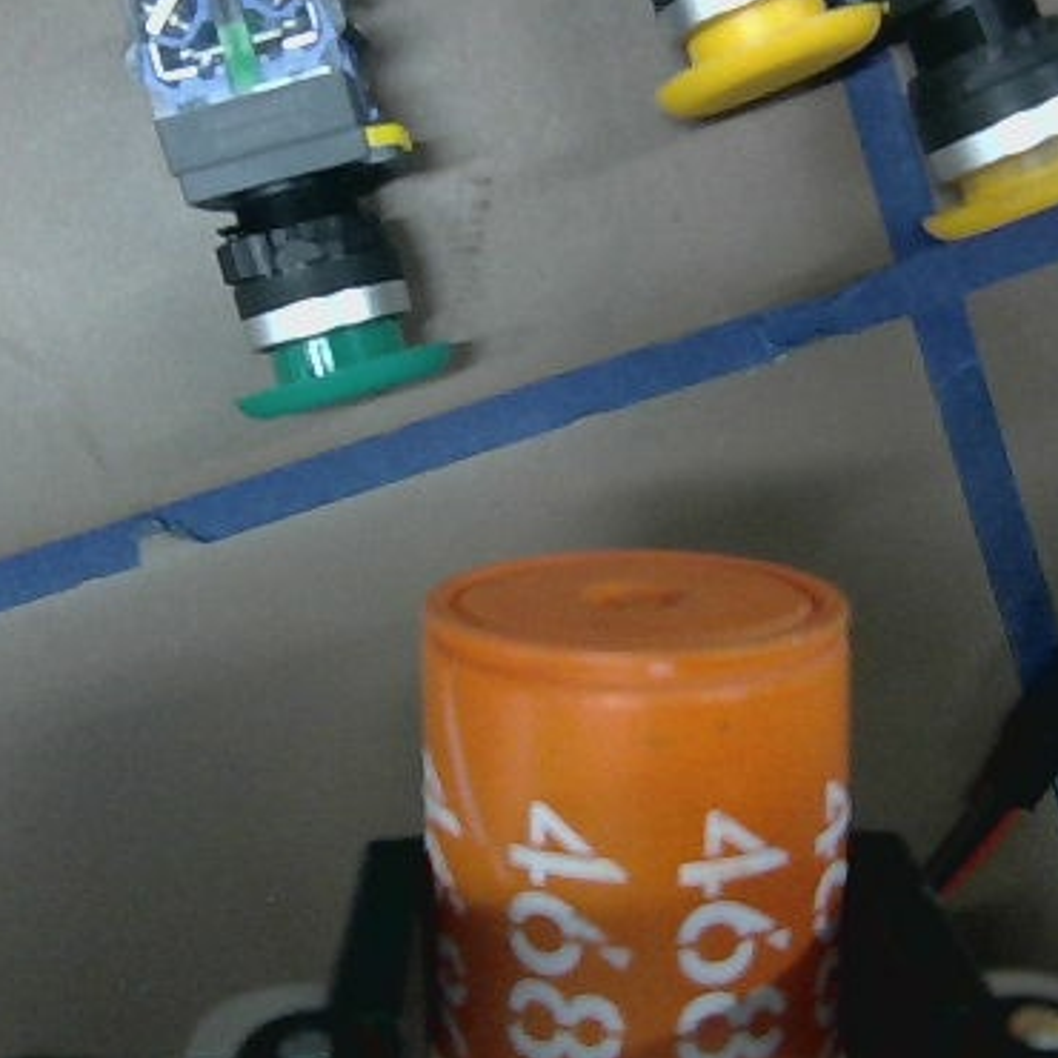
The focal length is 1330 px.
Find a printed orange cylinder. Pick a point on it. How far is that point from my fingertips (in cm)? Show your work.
Where the fingertips would meet: at (628, 909), depth ≈ 16.0 cm
Printed orange cylinder: at (636, 713), depth ≈ 12.5 cm
Forward = object depth − fingertip depth = 12.5 − 16.0 = -3.5 cm
Right of the fingertips ≈ -0.2 cm
Down from the fingertips ≈ -3.1 cm
Total distance = √(forward² + right² + down²) = √((-3.5)² + (-0.2)² + (-3.1)²) = 4.7 cm
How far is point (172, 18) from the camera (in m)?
0.22
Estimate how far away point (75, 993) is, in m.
0.28
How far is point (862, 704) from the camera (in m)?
0.26
